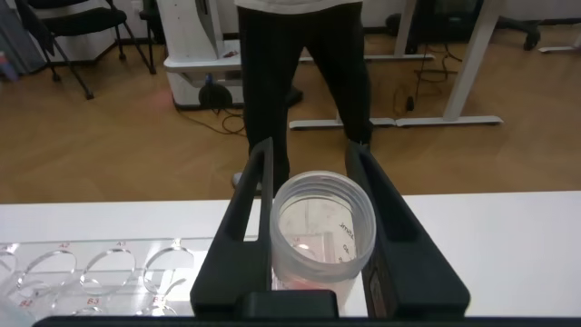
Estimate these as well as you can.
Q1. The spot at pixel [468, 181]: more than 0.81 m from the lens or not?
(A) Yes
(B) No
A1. A

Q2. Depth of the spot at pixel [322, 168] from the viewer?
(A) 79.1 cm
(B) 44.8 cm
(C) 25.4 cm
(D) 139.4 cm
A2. D

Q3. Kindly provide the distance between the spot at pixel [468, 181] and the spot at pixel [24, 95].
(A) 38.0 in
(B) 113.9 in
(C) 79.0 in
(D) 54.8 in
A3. B

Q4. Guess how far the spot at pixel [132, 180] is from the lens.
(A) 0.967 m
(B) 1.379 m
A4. B

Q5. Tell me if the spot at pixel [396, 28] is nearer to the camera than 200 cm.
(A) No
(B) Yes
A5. A

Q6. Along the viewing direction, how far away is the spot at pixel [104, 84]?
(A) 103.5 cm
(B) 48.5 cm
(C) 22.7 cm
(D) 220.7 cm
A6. D

